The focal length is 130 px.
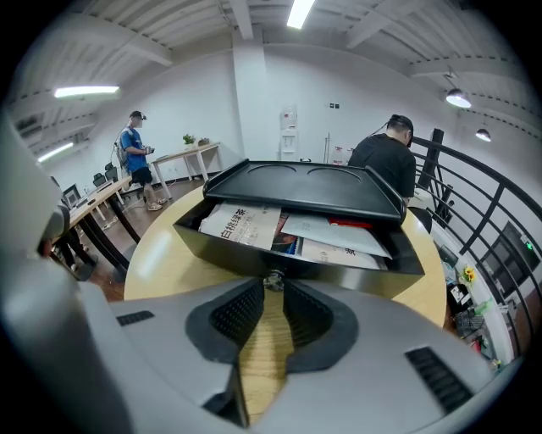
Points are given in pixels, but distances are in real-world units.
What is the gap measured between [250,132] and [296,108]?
3.111ft

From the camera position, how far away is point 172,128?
205.3 centimetres

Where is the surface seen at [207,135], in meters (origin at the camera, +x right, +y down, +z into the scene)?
(-1.335, -1.654, 2.250)

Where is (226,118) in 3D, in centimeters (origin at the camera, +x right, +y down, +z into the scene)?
(-89.6, -189.3, 208.7)

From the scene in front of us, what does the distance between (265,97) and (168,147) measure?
7.827 feet

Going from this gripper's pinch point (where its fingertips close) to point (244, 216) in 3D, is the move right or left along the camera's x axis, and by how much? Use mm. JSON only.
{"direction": "left", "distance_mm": 24}

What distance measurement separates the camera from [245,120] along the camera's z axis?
6.586 feet

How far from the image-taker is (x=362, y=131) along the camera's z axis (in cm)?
213.1

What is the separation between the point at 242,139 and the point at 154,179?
106.55 inches

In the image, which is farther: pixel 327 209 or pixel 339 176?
pixel 339 176

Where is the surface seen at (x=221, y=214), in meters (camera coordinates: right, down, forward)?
(-0.058, 0.000, 0.141)

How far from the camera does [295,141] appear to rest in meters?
2.130

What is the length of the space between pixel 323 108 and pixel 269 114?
3.424 feet

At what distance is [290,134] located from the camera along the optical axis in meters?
2.065

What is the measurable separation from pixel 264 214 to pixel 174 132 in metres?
3.423

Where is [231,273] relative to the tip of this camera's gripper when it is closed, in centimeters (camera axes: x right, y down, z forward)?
(-4.1, 1.6, 3.4)

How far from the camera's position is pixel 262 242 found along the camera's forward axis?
0.120m

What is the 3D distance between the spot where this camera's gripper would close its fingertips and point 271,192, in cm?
8.6

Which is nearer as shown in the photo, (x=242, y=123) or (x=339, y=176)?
(x=339, y=176)

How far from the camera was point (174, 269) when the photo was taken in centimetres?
13.8

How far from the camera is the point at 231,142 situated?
238.9cm

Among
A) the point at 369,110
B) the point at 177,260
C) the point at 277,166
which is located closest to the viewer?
the point at 177,260

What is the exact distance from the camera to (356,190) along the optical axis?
0.465ft

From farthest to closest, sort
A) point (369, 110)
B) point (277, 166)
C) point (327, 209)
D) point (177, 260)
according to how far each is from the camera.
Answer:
point (369, 110) → point (277, 166) → point (177, 260) → point (327, 209)

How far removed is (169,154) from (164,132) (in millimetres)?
976

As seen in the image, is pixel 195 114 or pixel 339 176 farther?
pixel 195 114
